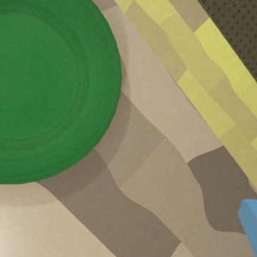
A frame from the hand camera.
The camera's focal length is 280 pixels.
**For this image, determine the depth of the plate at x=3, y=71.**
26.2 cm

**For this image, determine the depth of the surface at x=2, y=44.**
25.7 cm

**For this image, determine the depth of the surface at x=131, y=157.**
32.5 cm

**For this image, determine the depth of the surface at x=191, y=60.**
32.2 cm

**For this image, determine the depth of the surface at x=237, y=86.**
34.7 cm

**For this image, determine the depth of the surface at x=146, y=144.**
32.7 cm

